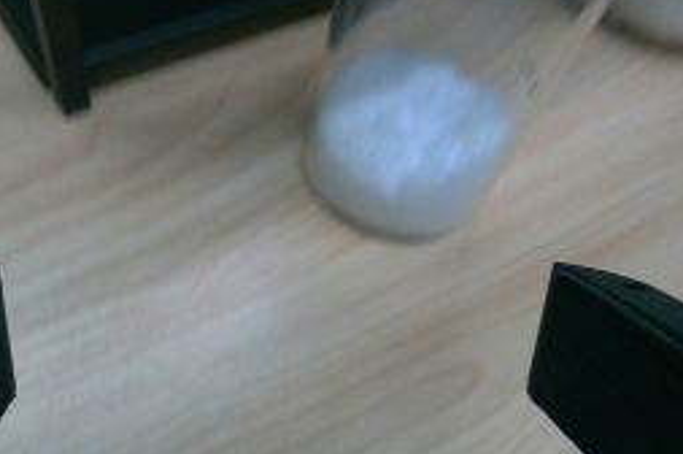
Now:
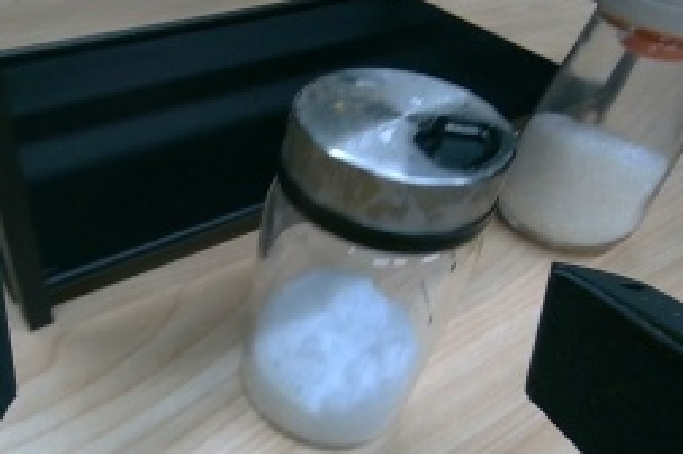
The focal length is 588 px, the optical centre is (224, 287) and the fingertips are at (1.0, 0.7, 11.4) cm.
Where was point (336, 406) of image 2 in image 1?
[416, 186]
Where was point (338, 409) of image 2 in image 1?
[419, 189]
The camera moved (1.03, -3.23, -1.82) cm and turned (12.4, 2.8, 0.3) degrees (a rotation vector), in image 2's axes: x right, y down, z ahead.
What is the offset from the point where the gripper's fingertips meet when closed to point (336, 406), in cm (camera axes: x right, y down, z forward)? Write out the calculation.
Same point in image 1: (416, 186)
Lens distortion: small
Without the rotation = (416, 186) rotated by (-12.4, -2.8, -0.3) degrees = (382, 314)
Shift in y = 314 − 406 = -92 px
Pixels from centre = 314 − 287 = 27 px
Depth = (focal length × move down − pixels from centre × move ahead) ÷ shift = (588 × (-3.23) − 27 × (-1.82)) ÷ (-92) = (-1899.24 − (-49.14)) ÷ (-92) = -1850.1 ÷ (-92) = 20.1 cm
Right of the camera = (x − centre x) × depth ÷ focal length = (336 − 224) × 20.1 ÷ 588 = 3.8 cm
Down from the camera = (y − centre y) × depth ÷ focal length = (406 − 287) × 20.1 ÷ 588 = 4.1 cm
From the fingertips = (right, down, depth) − fingertips = (3.8, 4.1, 20.1) − (1.0, 0.7, 11.4) = (2.8, 3.4, 8.7) cm
Between the fingers? no
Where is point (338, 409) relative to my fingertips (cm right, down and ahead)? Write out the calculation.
Same point in image 1: (419, 189)
Lens distortion: small
Without the rotation = (419, 189) rotated by (-12.4, -2.8, -0.3) degrees = (385, 317)
Shift in y = 317 − 409 = -92 px
Pixels from centre = 317 − 287 = 30 px
Depth = (focal length × move down − pixels from centre × move ahead) ÷ shift = (588 × (-3.23) − 30 × (-1.82)) ÷ (-92) = (-1899.24 − (-54.6)) ÷ (-92) = -1844.64 ÷ (-92) = 20.1 cm
Right of the camera = (x − centre x) × depth ÷ focal length = (338 − 224) × 20.1 ÷ 588 = 3.9 cm
Down from the camera = (y − centre y) × depth ÷ focal length = (409 − 287) × 20.1 ÷ 588 = 4.2 cm
From the fingertips = (right, down, depth) − fingertips = (3.9, 4.2, 20.1) − (1.0, 0.7, 11.4) = (2.9, 3.5, 8.7) cm
Between the fingers? no
